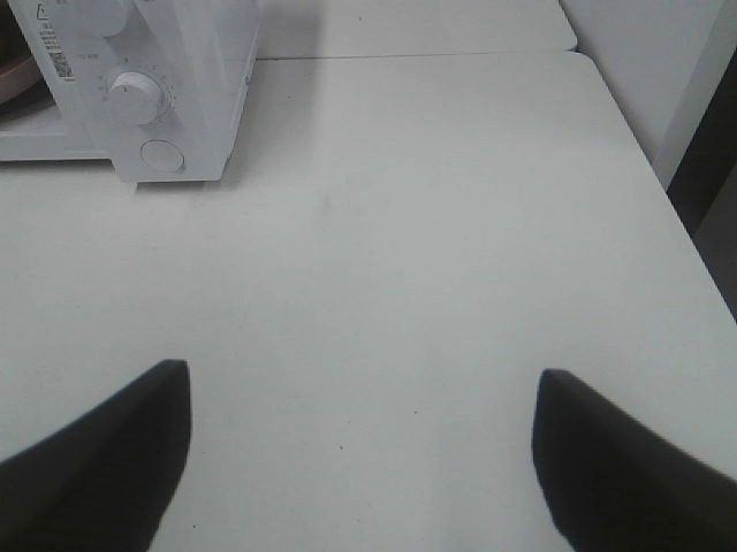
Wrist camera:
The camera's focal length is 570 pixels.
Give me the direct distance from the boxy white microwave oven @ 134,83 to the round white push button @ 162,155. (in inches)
3
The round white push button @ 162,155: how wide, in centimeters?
4
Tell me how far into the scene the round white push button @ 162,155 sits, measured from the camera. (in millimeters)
505
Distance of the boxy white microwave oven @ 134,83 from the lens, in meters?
0.44
